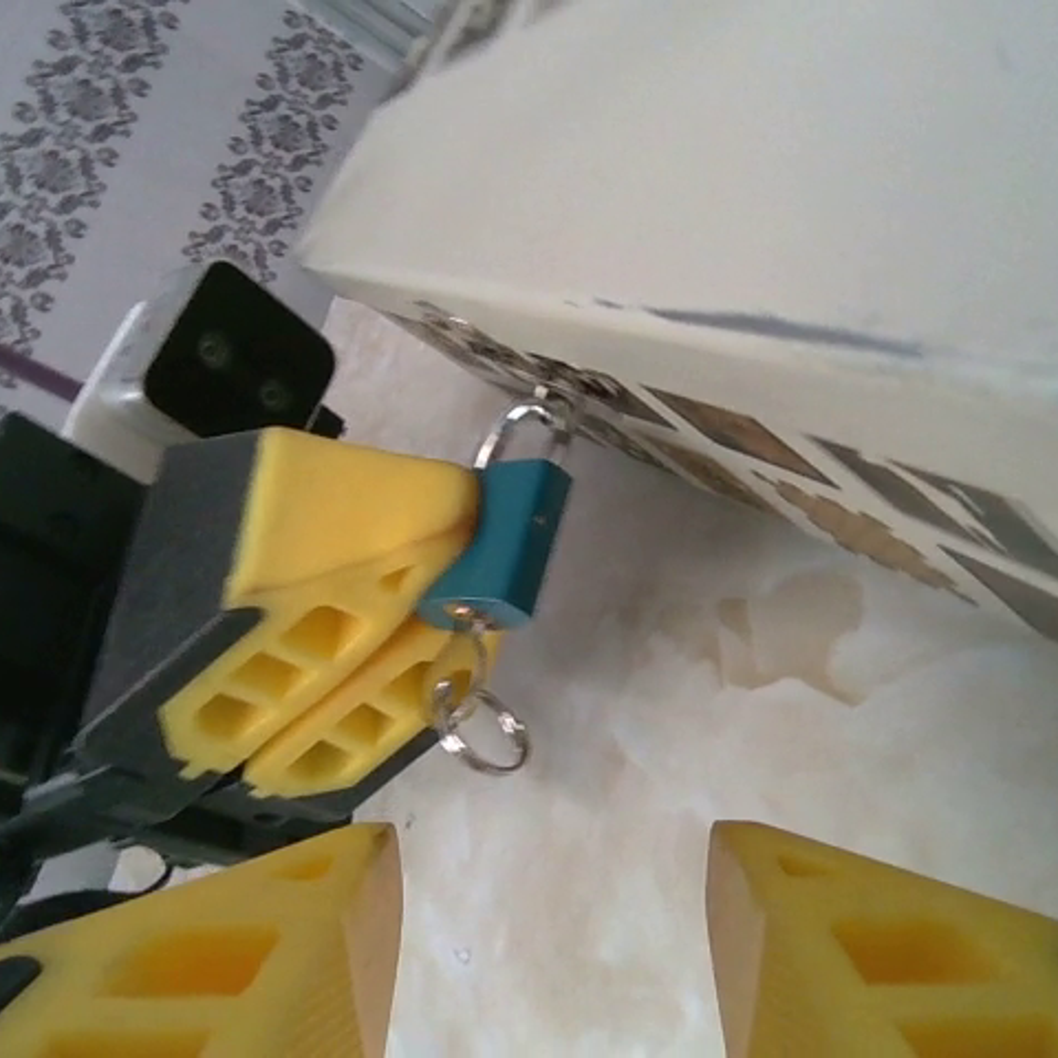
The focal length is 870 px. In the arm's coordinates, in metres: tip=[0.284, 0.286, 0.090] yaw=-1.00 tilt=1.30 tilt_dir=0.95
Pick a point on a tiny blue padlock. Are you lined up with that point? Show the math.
Tiny blue padlock: pixel (492, 585)
Going straight down, the gripper lands at: (962, 958)
Error right in the image ~ -0.012 m
Error up in the image ~ 0.042 m
Image right, in the arm's axes = (cos(yaw), sin(yaw)) = (cos(-1.00), sin(-1.00)) = (0.540, -0.841)
Image up, in the arm's axes = (-sin(yaw), cos(yaw)) = (0.841, 0.540)
Move = error right * image right + error up * image up = -0.012 * (0.540, -0.841) + 0.042 * (0.841, 0.540) = (0.029, 0.033) m
New position = tip + move = (0.284, 0.286) + (0.029, 0.033) = (0.313, 0.319) m
Length of the move = sqrt(0.029**2 + 0.033**2) = 0.044 m
Lined up (within 0.02 m)? 0.044 >= 0.02, so no
